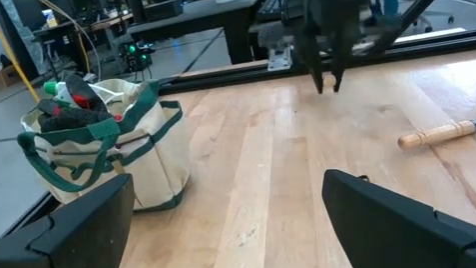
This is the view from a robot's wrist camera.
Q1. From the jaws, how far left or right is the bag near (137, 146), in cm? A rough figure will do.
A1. 7 centimeters left

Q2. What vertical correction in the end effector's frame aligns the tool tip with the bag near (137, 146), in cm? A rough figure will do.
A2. 8 centimeters down

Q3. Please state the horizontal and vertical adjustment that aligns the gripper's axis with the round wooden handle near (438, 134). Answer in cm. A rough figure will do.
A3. 28 centimeters right / 8 centimeters down

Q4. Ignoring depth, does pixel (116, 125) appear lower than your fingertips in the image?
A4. no

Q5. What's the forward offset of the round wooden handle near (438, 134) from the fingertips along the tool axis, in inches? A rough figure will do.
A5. 10 inches

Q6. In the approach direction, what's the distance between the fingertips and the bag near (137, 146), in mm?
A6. 205 millimeters

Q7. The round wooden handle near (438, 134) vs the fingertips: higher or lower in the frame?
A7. higher

